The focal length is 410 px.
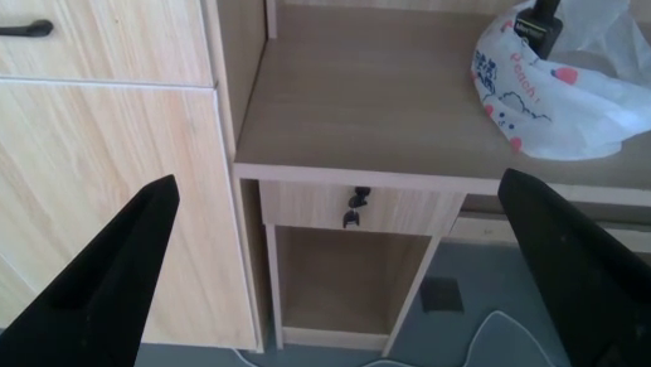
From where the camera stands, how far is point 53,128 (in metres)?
0.47

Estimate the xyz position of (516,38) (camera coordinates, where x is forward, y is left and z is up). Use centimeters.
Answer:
(55.5, -24.4, 18.4)

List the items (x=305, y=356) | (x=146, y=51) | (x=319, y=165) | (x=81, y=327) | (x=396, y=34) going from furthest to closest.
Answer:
1. (x=305, y=356)
2. (x=396, y=34)
3. (x=319, y=165)
4. (x=146, y=51)
5. (x=81, y=327)

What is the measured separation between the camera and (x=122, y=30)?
392 mm

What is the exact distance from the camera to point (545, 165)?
0.55m

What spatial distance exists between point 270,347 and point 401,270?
0.40 m

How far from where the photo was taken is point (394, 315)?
2.849 feet

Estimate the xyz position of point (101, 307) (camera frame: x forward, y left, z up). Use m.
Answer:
(0.079, 0.045, -0.025)

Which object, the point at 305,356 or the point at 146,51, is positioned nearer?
the point at 146,51

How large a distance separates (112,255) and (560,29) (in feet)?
2.25

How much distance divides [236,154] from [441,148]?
0.877 ft

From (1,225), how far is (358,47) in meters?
0.64

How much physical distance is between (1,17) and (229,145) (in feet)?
0.84

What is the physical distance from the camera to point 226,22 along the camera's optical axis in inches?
17.03

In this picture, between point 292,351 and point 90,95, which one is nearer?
point 90,95

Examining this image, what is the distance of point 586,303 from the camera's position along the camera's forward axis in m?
0.09

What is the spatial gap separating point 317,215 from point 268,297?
0.40 m

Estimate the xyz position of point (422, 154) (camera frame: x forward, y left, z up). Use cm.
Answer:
(54.5, -12.4, 3.5)

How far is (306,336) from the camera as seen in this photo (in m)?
0.96

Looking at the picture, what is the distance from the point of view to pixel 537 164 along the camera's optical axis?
1.796 feet

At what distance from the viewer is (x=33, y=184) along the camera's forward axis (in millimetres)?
540

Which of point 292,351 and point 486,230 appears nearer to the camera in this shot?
point 486,230

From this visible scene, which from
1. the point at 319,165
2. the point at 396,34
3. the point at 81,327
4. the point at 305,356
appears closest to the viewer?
the point at 81,327
